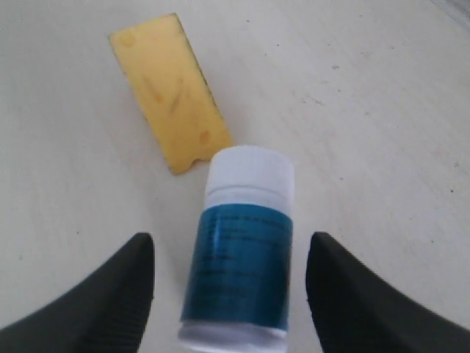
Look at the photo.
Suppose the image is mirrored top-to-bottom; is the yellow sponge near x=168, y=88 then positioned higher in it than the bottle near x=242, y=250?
no
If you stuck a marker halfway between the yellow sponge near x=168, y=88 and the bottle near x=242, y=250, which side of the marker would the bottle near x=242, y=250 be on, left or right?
right
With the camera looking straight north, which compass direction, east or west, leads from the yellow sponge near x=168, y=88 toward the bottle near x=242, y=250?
east
